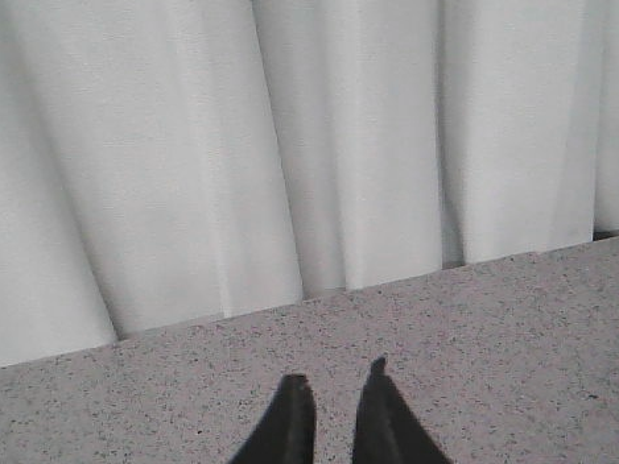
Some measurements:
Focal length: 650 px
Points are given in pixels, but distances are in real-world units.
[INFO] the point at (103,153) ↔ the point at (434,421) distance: 0.305m.
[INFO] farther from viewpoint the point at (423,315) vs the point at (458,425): The point at (423,315).
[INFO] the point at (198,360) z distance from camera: 0.512m.
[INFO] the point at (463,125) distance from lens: 0.531m.
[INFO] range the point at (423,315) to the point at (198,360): 0.186m.
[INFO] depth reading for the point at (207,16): 0.403m.
